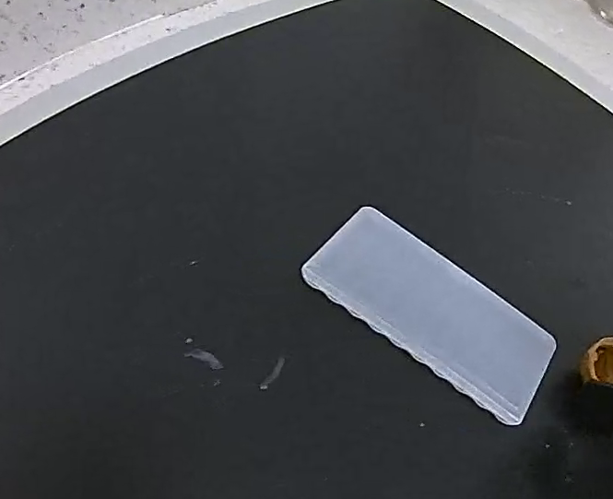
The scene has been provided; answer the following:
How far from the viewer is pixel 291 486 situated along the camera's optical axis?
0.176m

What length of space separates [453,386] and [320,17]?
29.2cm

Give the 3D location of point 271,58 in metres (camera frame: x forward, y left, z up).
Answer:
(0.342, 0.023, 0.121)

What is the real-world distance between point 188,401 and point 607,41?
59.3 cm

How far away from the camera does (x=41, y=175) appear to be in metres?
0.245

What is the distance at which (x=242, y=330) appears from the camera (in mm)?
212

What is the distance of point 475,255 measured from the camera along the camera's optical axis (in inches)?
10.42

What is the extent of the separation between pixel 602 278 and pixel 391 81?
177mm

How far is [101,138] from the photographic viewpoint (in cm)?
26.7

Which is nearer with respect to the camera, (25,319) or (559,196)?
(25,319)

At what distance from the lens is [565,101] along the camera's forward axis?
0.403 m

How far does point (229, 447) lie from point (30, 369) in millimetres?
79

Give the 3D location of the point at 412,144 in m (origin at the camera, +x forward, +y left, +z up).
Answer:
(0.312, -0.058, 0.060)

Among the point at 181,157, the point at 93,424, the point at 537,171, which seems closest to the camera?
the point at 93,424

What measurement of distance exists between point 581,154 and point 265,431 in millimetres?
293

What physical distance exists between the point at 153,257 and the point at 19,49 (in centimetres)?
16.5

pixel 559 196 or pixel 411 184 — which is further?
pixel 559 196

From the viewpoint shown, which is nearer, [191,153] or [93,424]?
[93,424]

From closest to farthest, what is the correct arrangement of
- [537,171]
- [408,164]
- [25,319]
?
[25,319] < [408,164] < [537,171]

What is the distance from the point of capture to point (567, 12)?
0.566 meters

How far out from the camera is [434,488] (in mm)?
185

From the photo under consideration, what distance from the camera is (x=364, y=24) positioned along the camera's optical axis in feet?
1.316

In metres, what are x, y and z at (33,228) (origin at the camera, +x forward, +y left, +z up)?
(0.225, 0.117, 0.013)
